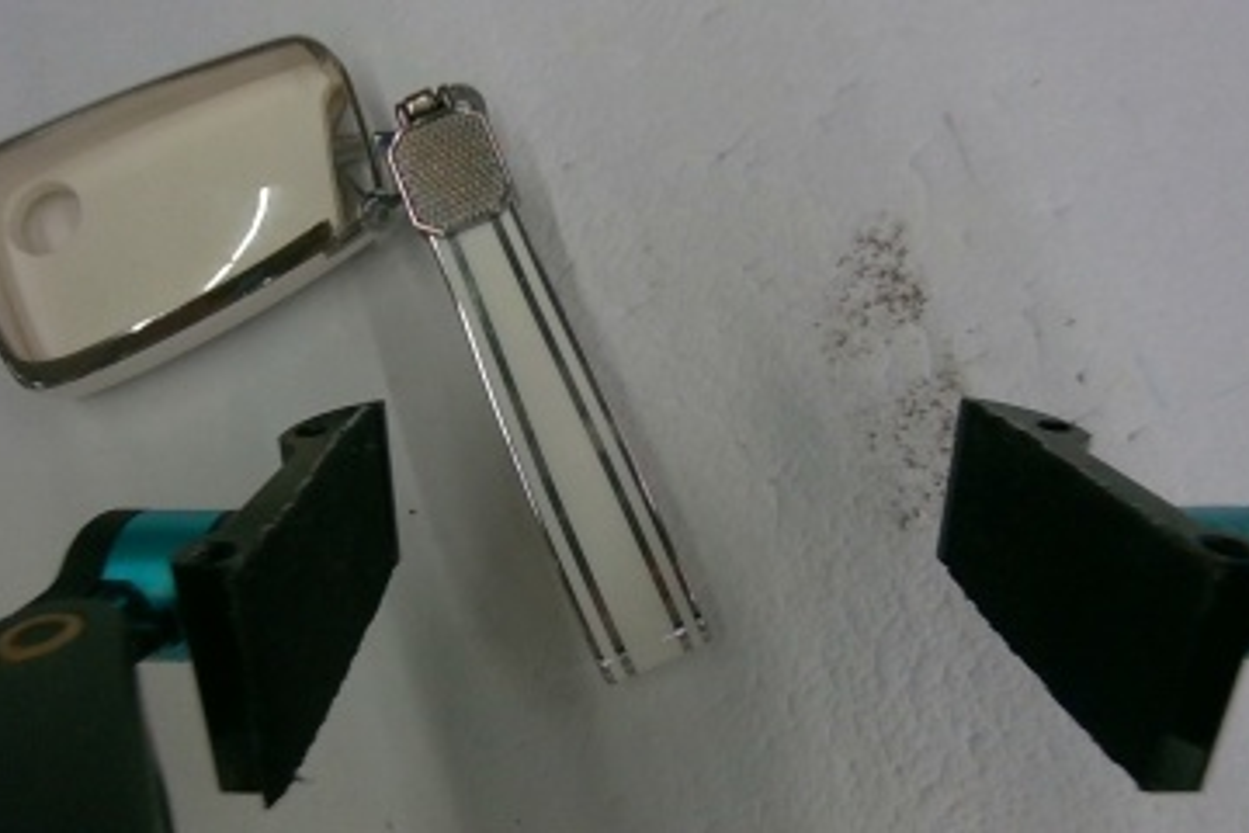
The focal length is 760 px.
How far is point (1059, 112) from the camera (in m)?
0.139
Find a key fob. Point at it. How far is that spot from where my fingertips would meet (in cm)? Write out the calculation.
Where the fingertips would meet: at (648, 459), depth ≈ 11.2 cm
Key fob: at (154, 209), depth ≈ 12.6 cm
Forward = object depth − fingertip depth = 12.6 − 11.2 = 1.4 cm
Right of the fingertips ≈ -8.2 cm
Down from the fingertips ≈ -4.1 cm
Straight-line distance = √(forward² + right² + down²) = √(1.4² + (-8.2)² + (-4.1)²) = 9.3 cm
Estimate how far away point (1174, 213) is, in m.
0.136
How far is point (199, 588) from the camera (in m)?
0.062
